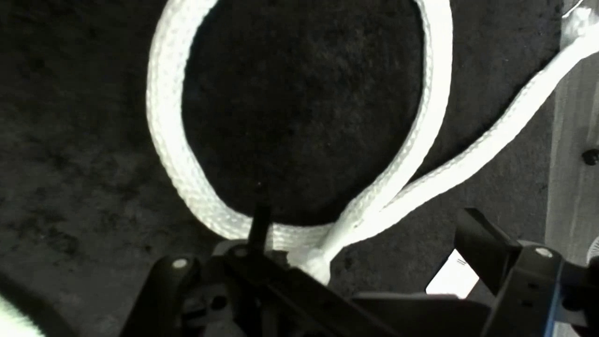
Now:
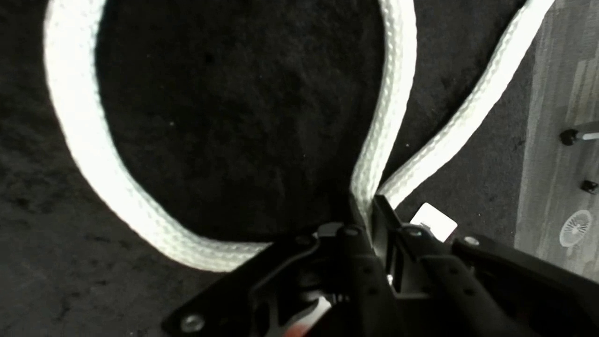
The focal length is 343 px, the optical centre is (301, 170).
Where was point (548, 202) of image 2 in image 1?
[573, 223]
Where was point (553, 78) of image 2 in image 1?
[573, 99]
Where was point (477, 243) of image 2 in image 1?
on the gripper
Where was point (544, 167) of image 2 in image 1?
[566, 187]
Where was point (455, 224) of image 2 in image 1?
hidden
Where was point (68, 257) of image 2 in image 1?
hidden
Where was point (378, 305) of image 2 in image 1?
on the gripper
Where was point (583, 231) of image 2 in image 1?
out of view
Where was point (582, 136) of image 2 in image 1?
out of view
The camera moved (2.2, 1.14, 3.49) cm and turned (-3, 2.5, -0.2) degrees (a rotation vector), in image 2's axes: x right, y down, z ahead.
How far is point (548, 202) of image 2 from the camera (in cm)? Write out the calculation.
In image 1: (573, 223)
Lens distortion: small
Corrected for the turn = (573, 223) rotated by (3, -2.5, 0.2) degrees = (548, 204)
Parallax in y = 204 - 202 = 2 px, too small to triangulate
Estimated depth ≈ 148.5 cm
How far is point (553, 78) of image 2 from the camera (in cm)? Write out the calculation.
In image 1: (573, 99)
Lens distortion: small
Corrected for the turn = (573, 99) rotated by (3, -2.5, 0.2) degrees = (553, 84)
Parallax in y = 84 - 78 = 6 px, too small to triangulate
Estimated depth ≈ 123.5 cm
